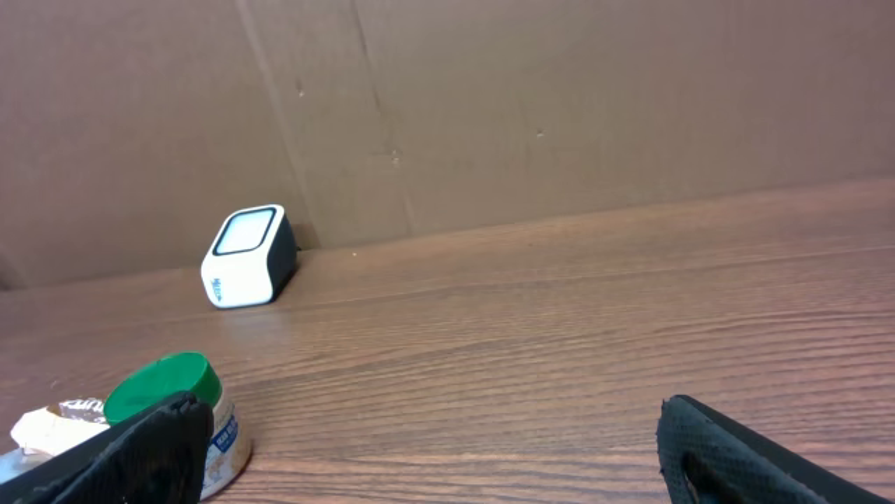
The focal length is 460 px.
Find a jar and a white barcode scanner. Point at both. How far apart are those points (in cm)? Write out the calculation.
Jar: pixel (182, 371), depth ≈ 31.1 cm
White barcode scanner: pixel (249, 263), depth ≈ 54.3 cm
Gap across the image ≈ 8.5 cm
Depth gap = 54.3 - 31.1 = 23.2 cm
Distance = sqrt(gap across the image^2 + depth gap^2) = sqrt(8.5^2 + 23.2^2) = 24.7 cm
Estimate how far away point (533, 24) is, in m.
0.519
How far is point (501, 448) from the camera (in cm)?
30.3
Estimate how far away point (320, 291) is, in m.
0.563
